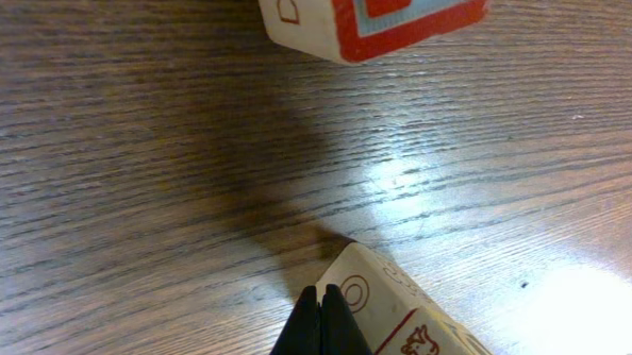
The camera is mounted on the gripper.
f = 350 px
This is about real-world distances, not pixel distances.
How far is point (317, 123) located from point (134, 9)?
45 millimetres
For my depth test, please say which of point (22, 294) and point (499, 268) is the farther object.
point (499, 268)
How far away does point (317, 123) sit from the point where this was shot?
88 millimetres
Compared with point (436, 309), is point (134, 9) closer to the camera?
yes
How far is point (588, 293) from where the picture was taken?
243 millimetres
